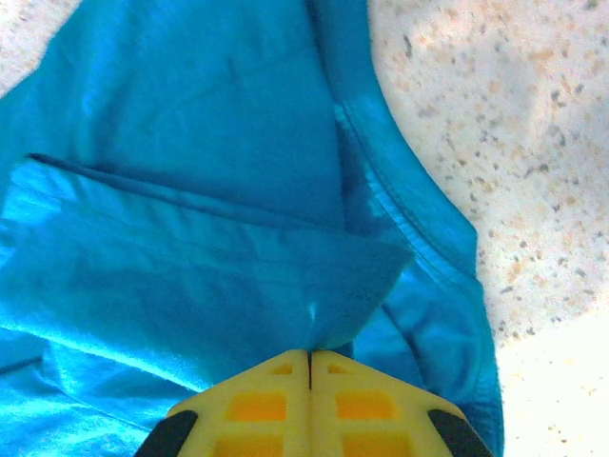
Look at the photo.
### Looking at this photo, what's the depth of pixel column 142, row 27? Use metres.
Pixel column 142, row 27 sits about 0.162 metres away.

### distance from camera to pixel column 163, row 230? Use metres.
I'd say 0.161 metres.

### How distant is pixel column 305, row 416 from pixel column 31, row 439? Use metres.
~0.228 metres

